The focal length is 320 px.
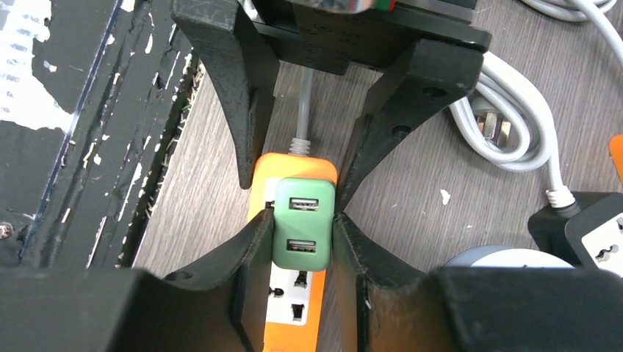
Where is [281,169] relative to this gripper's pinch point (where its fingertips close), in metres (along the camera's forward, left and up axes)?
(0.032, 0.012, 0.024)

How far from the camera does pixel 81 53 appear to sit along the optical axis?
21.7 cm

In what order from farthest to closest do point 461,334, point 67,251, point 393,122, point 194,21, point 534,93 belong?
point 67,251 → point 534,93 → point 393,122 → point 194,21 → point 461,334

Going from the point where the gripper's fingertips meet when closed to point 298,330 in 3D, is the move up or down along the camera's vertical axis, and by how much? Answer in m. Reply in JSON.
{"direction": "down", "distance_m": 0.067}

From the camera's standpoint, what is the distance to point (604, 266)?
0.642ft

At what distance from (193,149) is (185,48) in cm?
7.3

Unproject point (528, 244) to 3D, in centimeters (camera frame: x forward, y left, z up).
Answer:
(22.5, -15.8, -4.6)

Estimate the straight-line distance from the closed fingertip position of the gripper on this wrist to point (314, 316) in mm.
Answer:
67

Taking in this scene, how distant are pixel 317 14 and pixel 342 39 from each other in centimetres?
1.9

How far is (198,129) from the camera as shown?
0.22 metres

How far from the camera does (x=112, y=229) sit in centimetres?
21.3

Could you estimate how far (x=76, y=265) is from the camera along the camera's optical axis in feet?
0.69

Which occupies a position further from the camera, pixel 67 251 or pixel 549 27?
pixel 549 27

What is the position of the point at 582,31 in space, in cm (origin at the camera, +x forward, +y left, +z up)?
(23.9, -20.9, 11.3)

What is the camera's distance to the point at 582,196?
211 millimetres

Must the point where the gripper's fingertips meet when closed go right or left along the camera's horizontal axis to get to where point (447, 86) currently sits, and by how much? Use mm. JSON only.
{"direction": "right", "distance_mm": 46}

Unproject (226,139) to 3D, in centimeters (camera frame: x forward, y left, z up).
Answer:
(22.1, 5.6, 2.8)

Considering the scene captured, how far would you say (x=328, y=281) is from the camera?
0.22 metres

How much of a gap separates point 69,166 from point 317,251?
18.8cm

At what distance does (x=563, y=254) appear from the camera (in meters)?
0.20

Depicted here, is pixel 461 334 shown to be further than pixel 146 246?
No

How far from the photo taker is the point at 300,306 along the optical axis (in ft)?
0.59

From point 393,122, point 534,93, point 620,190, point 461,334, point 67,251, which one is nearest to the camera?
point 461,334

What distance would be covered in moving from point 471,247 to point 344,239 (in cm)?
15.8

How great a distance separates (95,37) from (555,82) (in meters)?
0.34

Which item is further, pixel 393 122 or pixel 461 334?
pixel 393 122

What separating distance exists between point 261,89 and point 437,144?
14.0cm
